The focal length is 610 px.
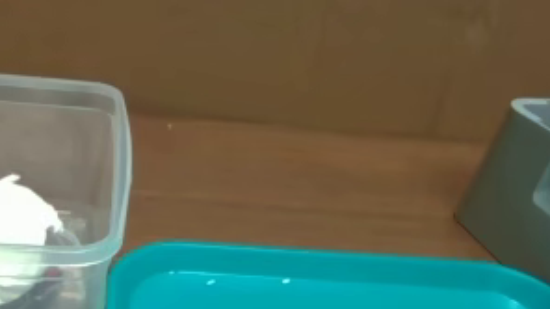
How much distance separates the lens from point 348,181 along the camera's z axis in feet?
1.838

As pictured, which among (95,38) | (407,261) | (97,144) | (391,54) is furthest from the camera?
(391,54)

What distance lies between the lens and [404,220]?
0.517m

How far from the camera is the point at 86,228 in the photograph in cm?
37.3

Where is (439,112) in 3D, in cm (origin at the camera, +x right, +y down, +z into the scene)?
(16.5, -4.1, 67.3)

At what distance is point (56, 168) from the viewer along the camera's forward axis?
379mm

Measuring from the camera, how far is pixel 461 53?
0.646 m

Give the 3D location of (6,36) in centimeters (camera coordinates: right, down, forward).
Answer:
(-25.6, -11.4, 55.3)

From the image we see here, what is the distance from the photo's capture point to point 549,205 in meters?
0.457

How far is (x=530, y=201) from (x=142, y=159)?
302mm

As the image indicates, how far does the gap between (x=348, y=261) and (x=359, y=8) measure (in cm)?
28.2

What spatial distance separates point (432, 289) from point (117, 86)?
13.74 inches

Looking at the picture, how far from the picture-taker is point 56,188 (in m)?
0.386

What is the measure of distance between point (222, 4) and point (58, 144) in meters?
0.259

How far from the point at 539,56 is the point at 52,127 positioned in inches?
19.73

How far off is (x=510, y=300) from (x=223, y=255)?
19.5 centimetres

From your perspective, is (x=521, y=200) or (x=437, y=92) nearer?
(x=521, y=200)

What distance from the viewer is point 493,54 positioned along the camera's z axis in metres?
0.654

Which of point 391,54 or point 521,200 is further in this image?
point 391,54

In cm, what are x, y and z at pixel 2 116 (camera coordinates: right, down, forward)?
(-16.9, -2.5, 35.6)

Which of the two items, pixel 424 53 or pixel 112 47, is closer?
pixel 112 47

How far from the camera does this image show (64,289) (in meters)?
0.223

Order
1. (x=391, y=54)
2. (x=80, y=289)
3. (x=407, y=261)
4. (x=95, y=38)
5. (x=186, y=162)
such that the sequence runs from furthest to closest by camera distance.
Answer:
(x=391, y=54) → (x=95, y=38) → (x=186, y=162) → (x=407, y=261) → (x=80, y=289)
